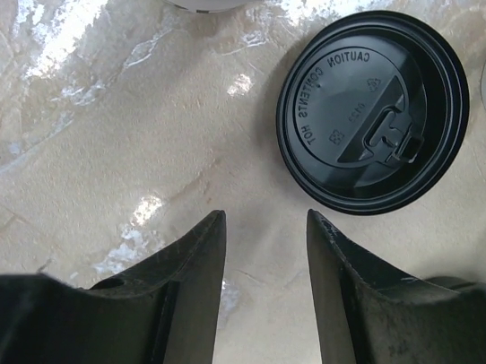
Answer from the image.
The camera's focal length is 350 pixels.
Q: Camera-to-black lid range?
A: 17.1 cm
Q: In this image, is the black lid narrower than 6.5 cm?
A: No
